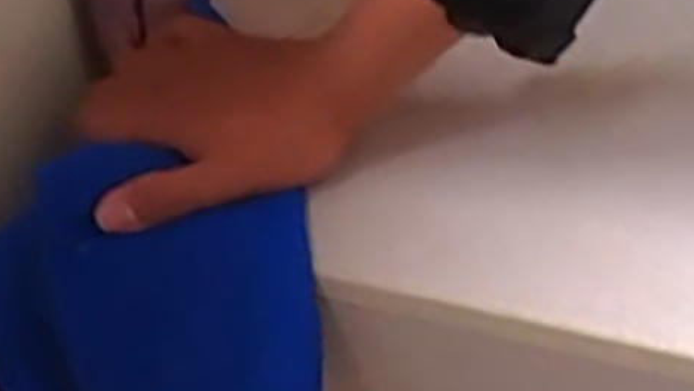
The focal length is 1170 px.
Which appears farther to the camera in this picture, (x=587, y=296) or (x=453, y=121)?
(x=453, y=121)

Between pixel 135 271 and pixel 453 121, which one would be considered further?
pixel 453 121

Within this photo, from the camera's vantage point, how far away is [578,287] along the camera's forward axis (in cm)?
46.7

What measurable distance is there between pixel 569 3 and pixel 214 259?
0.591 ft

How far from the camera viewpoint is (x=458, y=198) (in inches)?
19.80

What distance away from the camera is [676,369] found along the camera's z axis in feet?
1.486

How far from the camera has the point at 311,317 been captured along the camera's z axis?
19.06 inches

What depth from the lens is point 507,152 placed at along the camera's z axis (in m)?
0.529

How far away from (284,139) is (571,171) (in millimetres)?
128

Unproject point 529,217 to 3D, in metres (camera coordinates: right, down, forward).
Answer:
(0.075, 0.009, 0.498)

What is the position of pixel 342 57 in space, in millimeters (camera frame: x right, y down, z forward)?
(-2, -56, 481)

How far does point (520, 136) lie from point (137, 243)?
0.179 metres

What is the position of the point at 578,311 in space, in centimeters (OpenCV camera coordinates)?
(8.8, 4.4, 45.9)

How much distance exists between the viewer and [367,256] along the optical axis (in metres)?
0.478

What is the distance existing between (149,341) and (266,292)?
0.174 feet

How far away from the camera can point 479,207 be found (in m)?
0.500

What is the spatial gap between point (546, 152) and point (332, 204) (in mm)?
102

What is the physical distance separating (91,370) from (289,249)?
0.322ft

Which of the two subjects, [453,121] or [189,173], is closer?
[189,173]

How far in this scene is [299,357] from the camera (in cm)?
48.2

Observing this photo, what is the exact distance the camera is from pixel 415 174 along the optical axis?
1.676 ft
